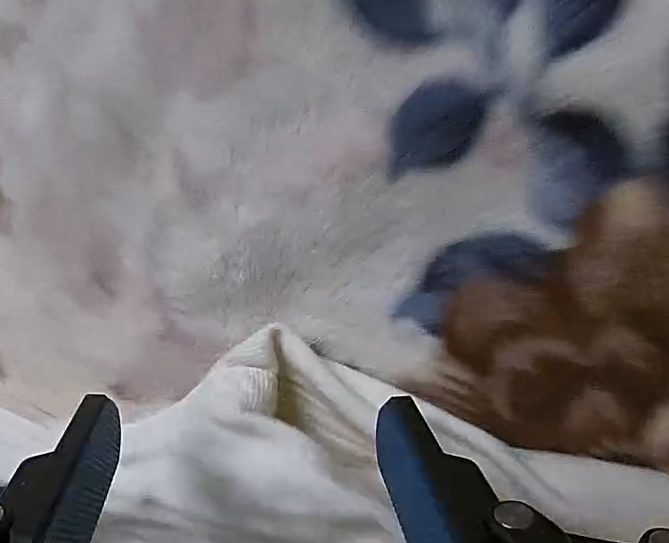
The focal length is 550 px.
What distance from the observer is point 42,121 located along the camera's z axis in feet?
0.559

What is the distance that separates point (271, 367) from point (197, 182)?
0.058 meters

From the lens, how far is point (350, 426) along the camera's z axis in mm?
156

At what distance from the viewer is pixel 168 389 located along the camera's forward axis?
0.185 meters

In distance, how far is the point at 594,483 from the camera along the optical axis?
131mm

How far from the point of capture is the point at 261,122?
5.53 inches

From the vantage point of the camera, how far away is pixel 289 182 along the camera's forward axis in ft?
0.470

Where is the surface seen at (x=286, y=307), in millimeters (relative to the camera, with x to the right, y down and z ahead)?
(-14, 10, 156)

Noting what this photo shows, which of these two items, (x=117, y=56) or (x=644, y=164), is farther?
(x=117, y=56)

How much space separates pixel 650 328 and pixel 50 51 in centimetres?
20.0

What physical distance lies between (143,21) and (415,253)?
0.103 metres

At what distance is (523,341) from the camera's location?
0.132 metres

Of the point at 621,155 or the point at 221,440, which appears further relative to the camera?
the point at 221,440

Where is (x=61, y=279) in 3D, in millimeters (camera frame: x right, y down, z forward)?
(-104, 3, 191)

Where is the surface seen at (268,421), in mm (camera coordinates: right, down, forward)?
(-18, 43, 152)

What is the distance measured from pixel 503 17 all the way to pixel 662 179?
5.1cm

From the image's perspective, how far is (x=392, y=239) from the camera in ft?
0.452

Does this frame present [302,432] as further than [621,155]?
Yes

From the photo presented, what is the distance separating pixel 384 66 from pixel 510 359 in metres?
0.079

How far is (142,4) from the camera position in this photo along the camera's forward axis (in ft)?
0.464

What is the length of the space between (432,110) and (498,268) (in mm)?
40
